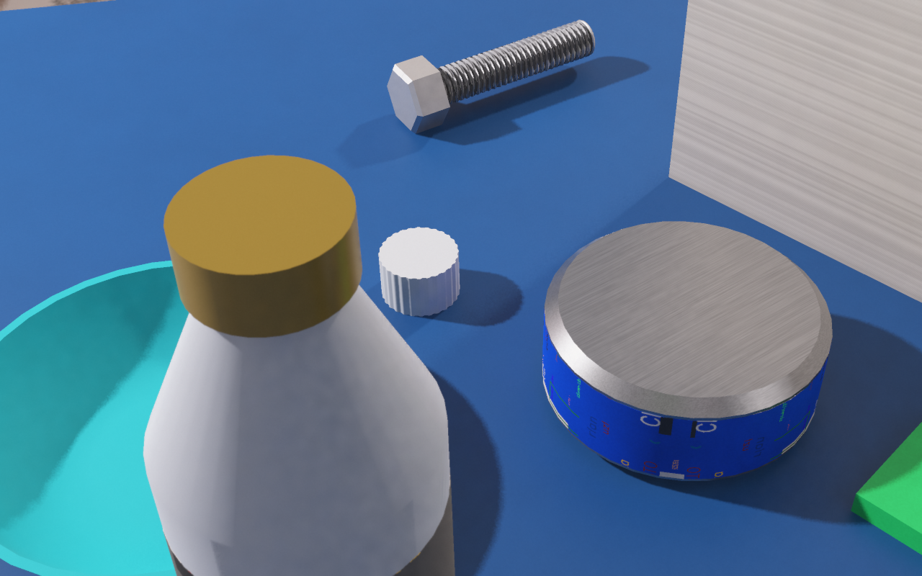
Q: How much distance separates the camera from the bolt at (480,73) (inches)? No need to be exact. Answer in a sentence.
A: The depth at the bolt at (480,73) is 20 inches.
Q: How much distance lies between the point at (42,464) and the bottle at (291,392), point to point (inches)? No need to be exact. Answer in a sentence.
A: The segment joining the point at (42,464) and the bottle at (291,392) has a length of 8 inches.
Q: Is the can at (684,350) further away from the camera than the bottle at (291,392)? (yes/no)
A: Yes.
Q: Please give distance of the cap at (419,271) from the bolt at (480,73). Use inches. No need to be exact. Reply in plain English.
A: Straight-line distance, the cap at (419,271) to the bolt at (480,73): 5 inches.
